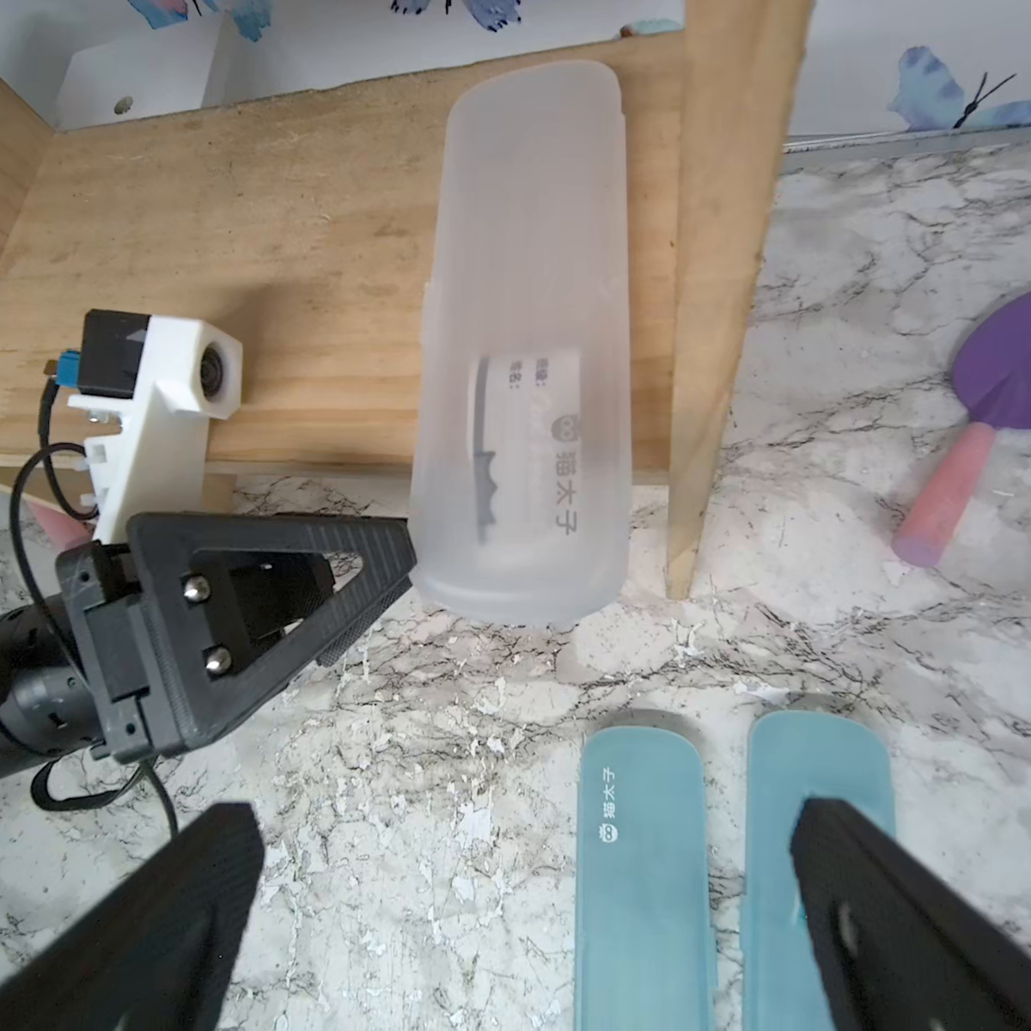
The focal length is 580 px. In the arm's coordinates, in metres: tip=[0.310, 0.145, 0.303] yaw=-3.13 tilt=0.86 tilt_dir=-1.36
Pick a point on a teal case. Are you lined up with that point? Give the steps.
Teal case: at (645, 954)
Where the gripper would land if it went straight down: (611, 779)
Error right in the image ≈ 0.014 m
Error up in the image ≈ -0.085 m
Image right, in the arm's axes = (cos(yaw), sin(yaw)) = (cos(-3.13), sin(-3.13)) = (-1.000, -0.012)
Image up, in the arm's axes = (-sin(yaw), cos(yaw)) = (0.012, -1.000)
Move = error right · image right + error up · image up = 0.014 · (-1.000, -0.012) + (-0.085) · (0.012, -1.000) = (-0.015, 0.085) m
New position = tip + move = (0.310, 0.145) + (-0.015, 0.085) = (0.295, 0.230) m
Length of the move = √((-0.015)² + 0.085²) = 0.086 m
Lined up (within 0.02 m)? 0.086 ≥ 0.02, so no
